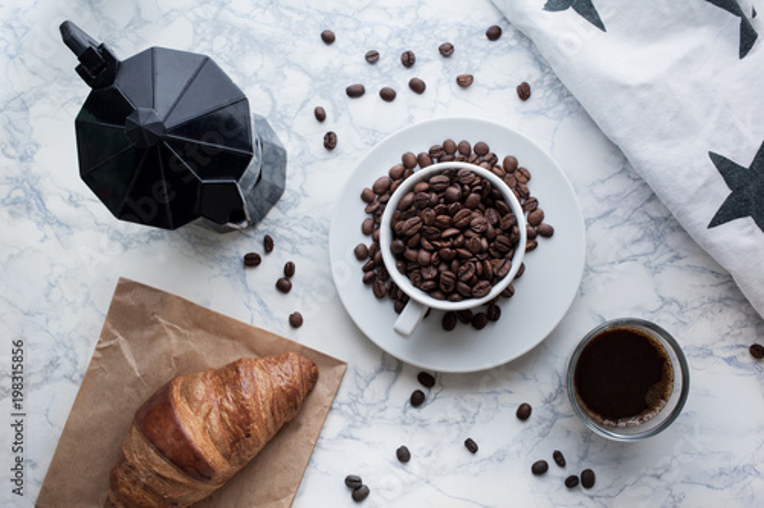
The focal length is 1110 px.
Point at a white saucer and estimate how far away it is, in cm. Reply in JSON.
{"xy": [530, 289], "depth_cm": 64.2}
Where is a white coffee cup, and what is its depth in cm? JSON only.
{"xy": [404, 281], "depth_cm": 60.9}
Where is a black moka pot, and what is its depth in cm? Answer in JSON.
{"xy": [173, 139], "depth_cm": 57.6}
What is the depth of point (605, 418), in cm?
64.1
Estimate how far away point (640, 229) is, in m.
0.669
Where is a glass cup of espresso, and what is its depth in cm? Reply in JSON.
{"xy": [628, 379], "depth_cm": 64.2}
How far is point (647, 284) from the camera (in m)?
0.667
